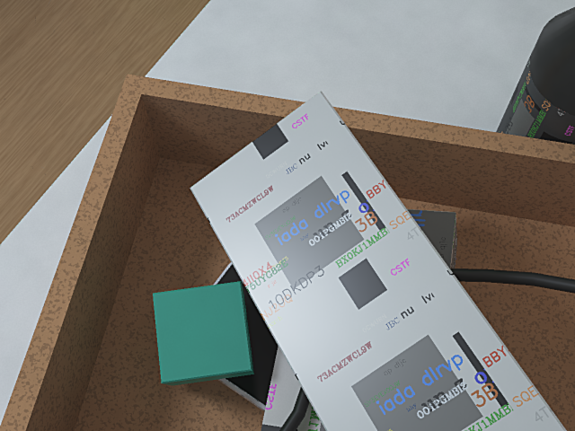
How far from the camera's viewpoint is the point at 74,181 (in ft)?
1.638

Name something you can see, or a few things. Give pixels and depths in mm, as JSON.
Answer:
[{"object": "cube", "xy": [202, 334], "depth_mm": 388}]

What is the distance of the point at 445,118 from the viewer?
52.2 centimetres

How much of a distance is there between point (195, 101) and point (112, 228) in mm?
88

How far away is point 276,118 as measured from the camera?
435 millimetres

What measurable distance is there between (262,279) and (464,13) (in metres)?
0.327

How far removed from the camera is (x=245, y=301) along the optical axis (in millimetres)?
449

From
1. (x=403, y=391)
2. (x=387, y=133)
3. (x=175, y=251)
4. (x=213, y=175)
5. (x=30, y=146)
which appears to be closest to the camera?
(x=403, y=391)

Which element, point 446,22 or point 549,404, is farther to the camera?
point 446,22

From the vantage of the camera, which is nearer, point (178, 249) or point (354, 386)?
point (354, 386)

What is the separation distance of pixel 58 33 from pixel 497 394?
4.146 feet

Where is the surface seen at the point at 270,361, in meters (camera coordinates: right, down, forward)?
(-0.010, 0.084, 0.432)

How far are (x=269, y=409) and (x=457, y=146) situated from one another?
18.0cm

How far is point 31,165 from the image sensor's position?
1.246 m

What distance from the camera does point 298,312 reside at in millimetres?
324

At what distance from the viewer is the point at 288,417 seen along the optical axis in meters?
0.374

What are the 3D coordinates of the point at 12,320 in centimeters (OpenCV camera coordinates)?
(-16.8, 6.4, 45.6)

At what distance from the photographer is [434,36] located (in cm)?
55.5
